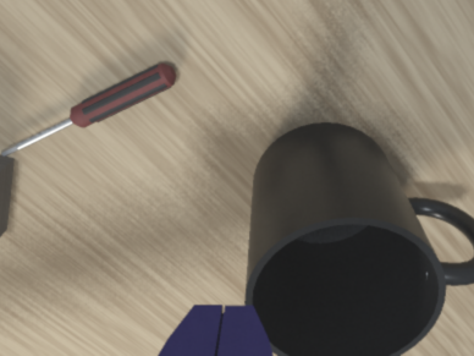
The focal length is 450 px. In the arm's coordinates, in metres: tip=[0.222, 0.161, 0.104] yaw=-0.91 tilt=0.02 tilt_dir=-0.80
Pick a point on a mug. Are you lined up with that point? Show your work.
Mug: pixel (350, 264)
Where the gripper would land: (246, 131)
Offset right in the picture ~ 0.059 m
Offset up in the picture ~ -0.069 m
Picture right, in the arm's axes = (cos(yaw), sin(yaw)) = (cos(-0.91), sin(-0.91)) = (0.614, -0.790)
Picture up, in the arm's axes = (-sin(yaw), cos(yaw)) = (0.790, 0.614)
Move = offset right * picture right + offset up * picture up = 0.059 * (0.614, -0.790) + (-0.069) * (0.790, 0.614) = (-0.018, -0.089) m
Target = tip + move = (0.222, 0.161) + (-0.018, -0.089) = (0.204, 0.072) m
Distance to move = sqrt((-0.018)**2 + (-0.089)**2) = 0.091 m
Lined up (within 0.02 m)? 0.091 >= 0.02, so no
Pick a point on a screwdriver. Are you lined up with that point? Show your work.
Screwdriver: pixel (109, 102)
Where the gripper would land: (246, 131)
Offset right in the picture ~ -0.067 m
Offset up in the picture ~ 0.021 m
Picture right, in the arm's axes = (cos(yaw), sin(yaw)) = (cos(-0.91), sin(-0.91)) = (0.614, -0.790)
Picture up, in the arm's axes = (-sin(yaw), cos(yaw)) = (0.790, 0.614)
Move = offset right * picture right + offset up * picture up = -0.067 * (0.614, -0.790) + 0.021 * (0.790, 0.614) = (-0.025, 0.066) m
Target = tip + move = (0.222, 0.161) + (-0.025, 0.066) = (0.197, 0.227) m
Distance to move = sqrt((-0.025)**2 + 0.066**2) = 0.071 m
Lined up (within 0.02 m)? 0.071 >= 0.02, so no
